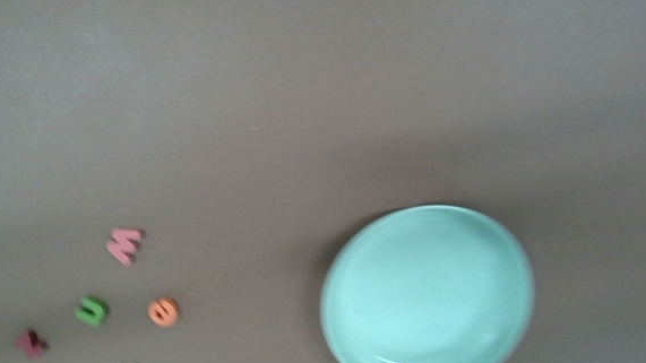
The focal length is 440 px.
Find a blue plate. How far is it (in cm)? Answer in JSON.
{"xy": [429, 290], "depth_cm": 43.0}
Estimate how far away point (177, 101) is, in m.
0.38
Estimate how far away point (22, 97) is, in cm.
37.7
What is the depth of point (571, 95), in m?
0.39
